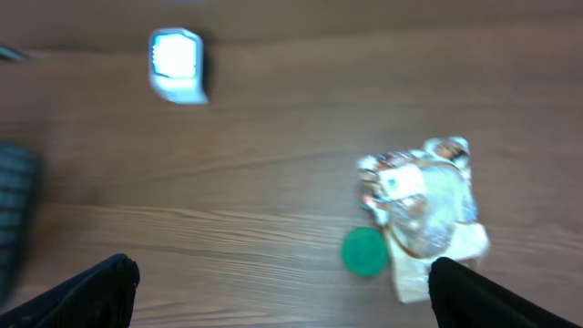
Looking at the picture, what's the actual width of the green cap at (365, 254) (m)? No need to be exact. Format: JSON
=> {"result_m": 0.06}
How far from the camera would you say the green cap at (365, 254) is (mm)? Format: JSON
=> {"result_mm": 403}
